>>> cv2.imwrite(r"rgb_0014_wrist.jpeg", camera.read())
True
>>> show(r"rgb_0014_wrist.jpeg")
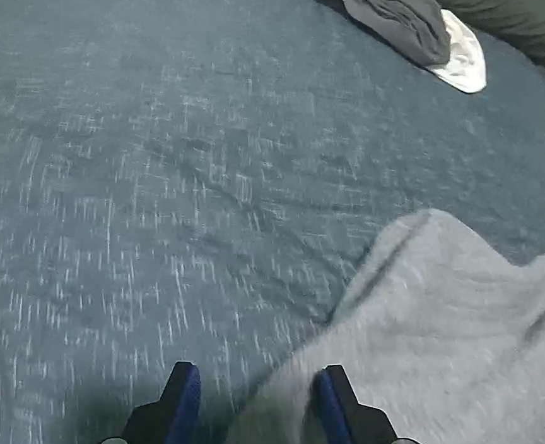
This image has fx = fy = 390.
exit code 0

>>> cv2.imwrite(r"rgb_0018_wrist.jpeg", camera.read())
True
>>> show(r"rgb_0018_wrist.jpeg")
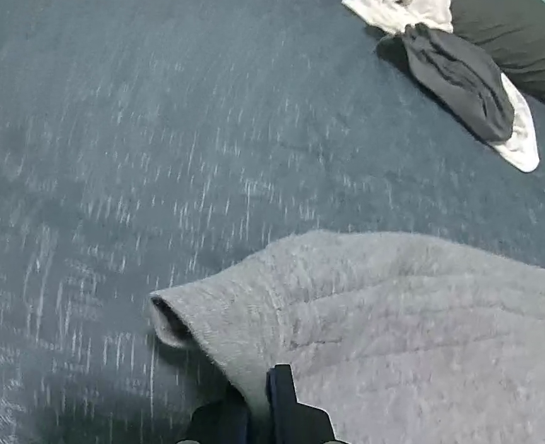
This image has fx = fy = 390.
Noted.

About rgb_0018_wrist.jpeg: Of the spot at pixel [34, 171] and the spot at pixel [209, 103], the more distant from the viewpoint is the spot at pixel [209, 103].
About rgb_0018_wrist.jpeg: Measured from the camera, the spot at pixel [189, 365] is 154 millimeters away.
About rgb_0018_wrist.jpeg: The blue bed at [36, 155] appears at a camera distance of 194 millimeters.
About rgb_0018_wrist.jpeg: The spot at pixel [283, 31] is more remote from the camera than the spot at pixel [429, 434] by 245 millimeters.
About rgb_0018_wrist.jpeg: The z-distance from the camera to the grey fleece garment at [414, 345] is 175 millimeters.
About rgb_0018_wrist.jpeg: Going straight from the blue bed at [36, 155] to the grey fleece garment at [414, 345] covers 230 millimeters.
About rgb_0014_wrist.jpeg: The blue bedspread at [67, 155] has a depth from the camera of 221 millimeters.
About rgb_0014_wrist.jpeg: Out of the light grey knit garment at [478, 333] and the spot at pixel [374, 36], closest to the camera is the light grey knit garment at [478, 333].
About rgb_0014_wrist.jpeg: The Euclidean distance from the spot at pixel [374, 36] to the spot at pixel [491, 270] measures 386 millimeters.
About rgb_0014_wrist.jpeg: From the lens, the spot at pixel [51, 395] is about 143 millimeters away.
